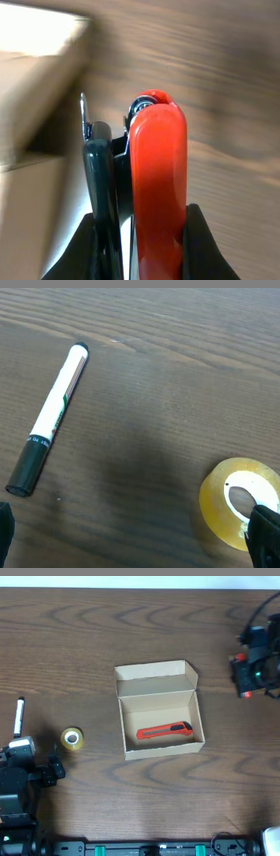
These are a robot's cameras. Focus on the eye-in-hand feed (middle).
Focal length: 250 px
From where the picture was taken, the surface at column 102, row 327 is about 26.0 cm away.
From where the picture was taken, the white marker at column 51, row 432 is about 17.6 cm away.
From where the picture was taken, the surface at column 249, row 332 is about 28.9 cm away.
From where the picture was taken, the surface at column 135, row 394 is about 21.7 cm away.
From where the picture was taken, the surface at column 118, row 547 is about 15.0 cm away.
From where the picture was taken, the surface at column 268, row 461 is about 19.7 cm away.
